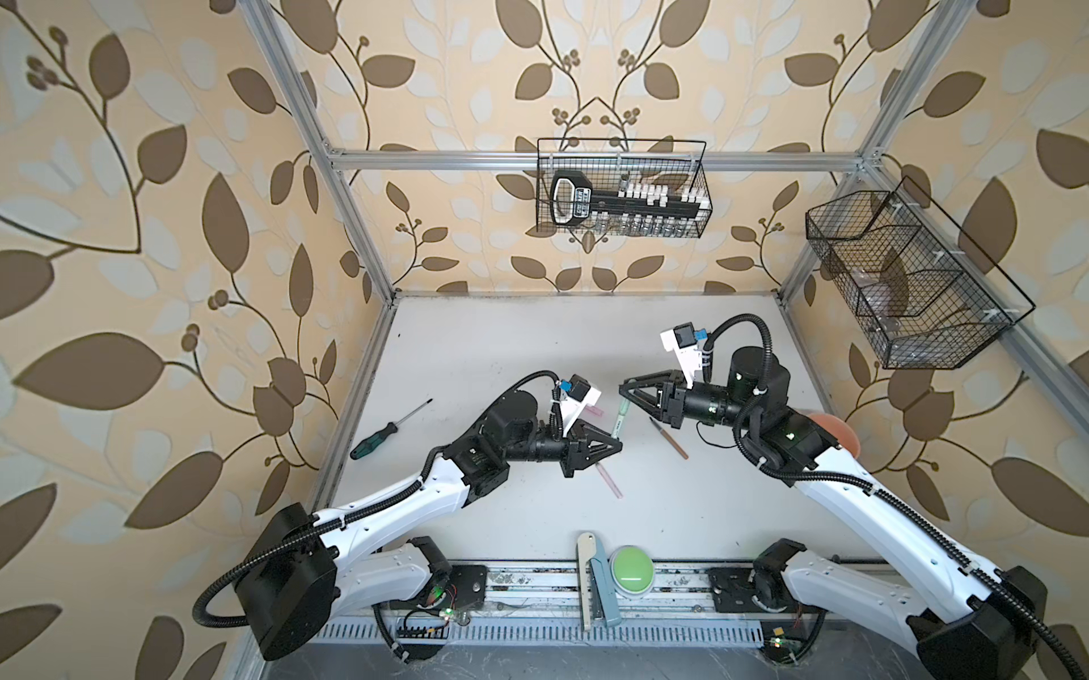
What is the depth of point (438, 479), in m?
0.543
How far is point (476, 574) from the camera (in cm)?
76.4
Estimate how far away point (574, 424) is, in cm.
63.9
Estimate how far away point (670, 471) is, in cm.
91.7
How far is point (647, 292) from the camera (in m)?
1.239
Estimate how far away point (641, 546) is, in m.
0.798
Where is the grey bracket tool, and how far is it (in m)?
(592, 561), 0.751 m
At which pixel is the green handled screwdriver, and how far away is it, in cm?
(378, 438), 92.0 cm
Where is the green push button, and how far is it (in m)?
(632, 568), 0.750 m
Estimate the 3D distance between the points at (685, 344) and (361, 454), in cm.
72.3
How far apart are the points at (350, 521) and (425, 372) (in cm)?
62.9
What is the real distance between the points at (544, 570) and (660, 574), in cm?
21.5
